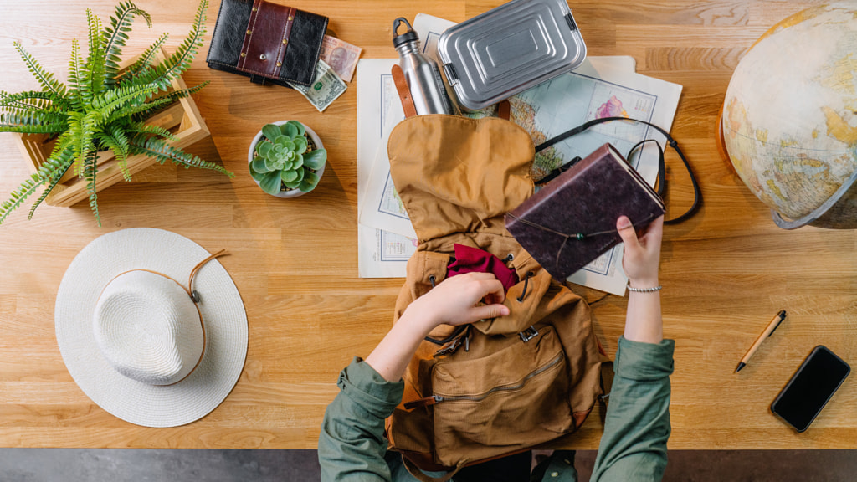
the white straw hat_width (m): 0.315
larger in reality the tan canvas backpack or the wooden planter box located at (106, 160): tan canvas backpack
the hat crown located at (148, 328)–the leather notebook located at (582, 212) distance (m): 0.687
